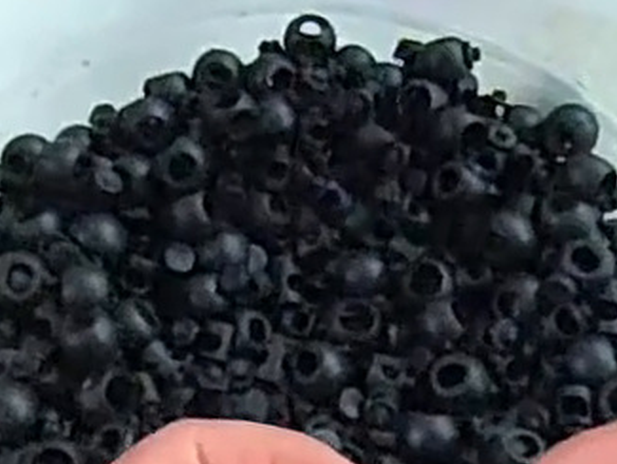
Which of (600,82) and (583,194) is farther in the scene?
(600,82)

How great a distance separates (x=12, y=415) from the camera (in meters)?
0.277

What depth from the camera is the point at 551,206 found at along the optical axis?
31.3 centimetres

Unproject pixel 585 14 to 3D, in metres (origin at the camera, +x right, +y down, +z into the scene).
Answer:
(0.100, -0.078, 0.398)

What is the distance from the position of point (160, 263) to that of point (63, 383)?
1.80 inches

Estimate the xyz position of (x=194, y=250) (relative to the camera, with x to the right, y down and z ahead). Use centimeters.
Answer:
(-3.2, 0.5, 31.8)

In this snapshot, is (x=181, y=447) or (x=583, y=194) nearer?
(x=181, y=447)

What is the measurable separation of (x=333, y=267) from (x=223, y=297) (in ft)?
0.109

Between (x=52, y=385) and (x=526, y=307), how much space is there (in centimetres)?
12.6

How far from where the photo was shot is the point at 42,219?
31.4cm

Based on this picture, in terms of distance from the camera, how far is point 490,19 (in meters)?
0.396

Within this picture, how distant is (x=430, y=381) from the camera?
11.73 inches

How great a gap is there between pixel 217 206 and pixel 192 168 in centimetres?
1.4

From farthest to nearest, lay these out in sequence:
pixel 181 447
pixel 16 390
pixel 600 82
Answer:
pixel 600 82 > pixel 16 390 > pixel 181 447

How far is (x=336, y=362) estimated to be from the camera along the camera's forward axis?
0.996ft

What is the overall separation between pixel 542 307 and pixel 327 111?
0.086 metres

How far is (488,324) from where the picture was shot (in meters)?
0.303

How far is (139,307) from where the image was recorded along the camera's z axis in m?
0.308

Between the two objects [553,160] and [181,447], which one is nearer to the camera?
[181,447]

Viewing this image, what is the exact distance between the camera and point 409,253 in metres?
0.319

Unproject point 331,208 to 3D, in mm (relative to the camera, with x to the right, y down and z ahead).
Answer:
(7, -7, 328)

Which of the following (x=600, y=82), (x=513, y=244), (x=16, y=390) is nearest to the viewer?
(x=16, y=390)

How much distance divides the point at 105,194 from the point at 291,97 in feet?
0.205
